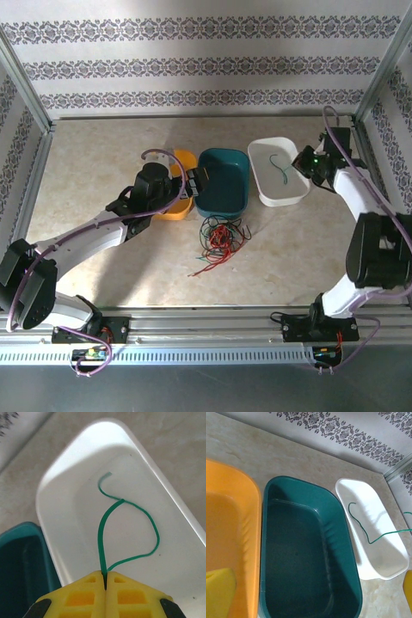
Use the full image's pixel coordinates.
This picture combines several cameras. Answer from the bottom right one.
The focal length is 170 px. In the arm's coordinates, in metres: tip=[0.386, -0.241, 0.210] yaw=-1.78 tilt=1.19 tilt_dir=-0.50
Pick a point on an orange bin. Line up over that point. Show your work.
Orange bin: pixel (218, 524)
Where the gripper would land: (248, 607)
Offset right in the image: about -0.059 m
Offset up in the image: about 0.116 m
Image right, in the arm's axes = (cos(yaw), sin(yaw)) = (cos(-1.78), sin(-1.78)) = (-0.208, -0.978)
Image up, in the arm's axes = (-sin(yaw), cos(yaw)) = (0.978, -0.208)
Move = offset right * image right + offset up * image up = -0.059 * (-0.208, -0.978) + 0.116 * (0.978, -0.208) = (0.126, 0.034) m
New position = tip + move = (0.386, -0.241) + (0.126, 0.034) = (0.512, -0.207) m
Distance to move = sqrt(0.126^2 + 0.034^2) = 0.131 m
Lined up before the move (within 0.02 m)? 0.131 >= 0.02, so no
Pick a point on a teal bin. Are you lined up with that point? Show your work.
Teal bin: pixel (296, 540)
Where the gripper would land: (248, 607)
Offset right in the image: about 0.074 m
Offset up in the image: about 0.128 m
Image right, in the arm's axes = (cos(yaw), sin(yaw)) = (cos(-1.78), sin(-1.78)) = (-0.208, -0.978)
Image up, in the arm's axes = (-sin(yaw), cos(yaw)) = (0.978, -0.208)
Move = offset right * image right + offset up * image up = 0.074 * (-0.208, -0.978) + 0.128 * (0.978, -0.208) = (0.110, -0.099) m
New position = tip + move = (0.386, -0.241) + (0.110, -0.099) = (0.496, -0.340) m
Distance to move = sqrt(0.110^2 + (-0.099)^2) = 0.148 m
Lined up (within 0.02 m)? 0.148 >= 0.02, so no
